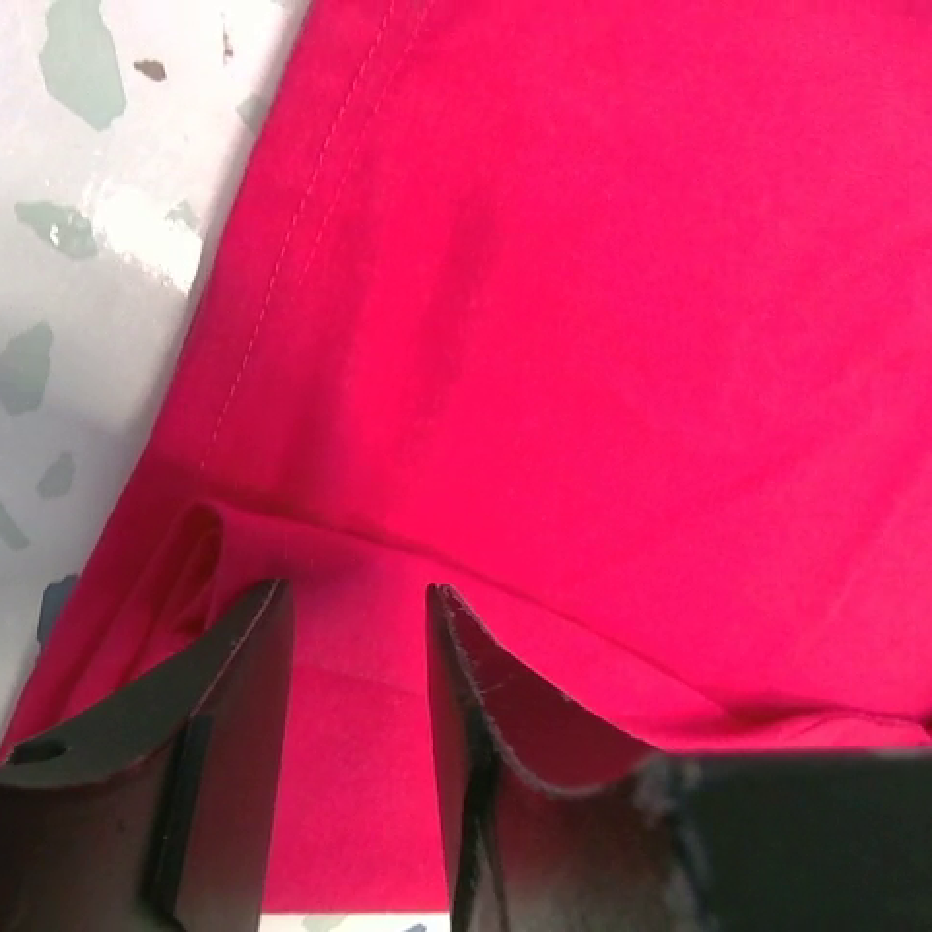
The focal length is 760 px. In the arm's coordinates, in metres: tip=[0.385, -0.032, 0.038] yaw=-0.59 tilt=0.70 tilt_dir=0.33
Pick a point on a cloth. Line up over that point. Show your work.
Cloth: pixel (600, 325)
Spot straight below the gripper: (313, 554)
Gap right in the image ≈ 0.083 m
Gap up in the image ≈ 0.046 m
Image right, in the arm's axes = (cos(yaw), sin(yaw)) = (cos(-0.59), sin(-0.59)) = (0.831, -0.556)
Image up, in the arm's axes = (-sin(yaw), cos(yaw)) = (0.556, 0.831)
Move = gap right × image right + gap up × image up = 0.083 × (0.831, -0.556) + 0.046 × (0.556, 0.831) = (0.095, -0.008) m
Target = tip + move = (0.385, -0.032) + (0.095, -0.008) = (0.480, -0.040) m
Distance to move = √(0.095² + (-0.008)²) = 0.095 m
Already lined up (within 0.02 m)? 0.095 ≥ 0.02, so no
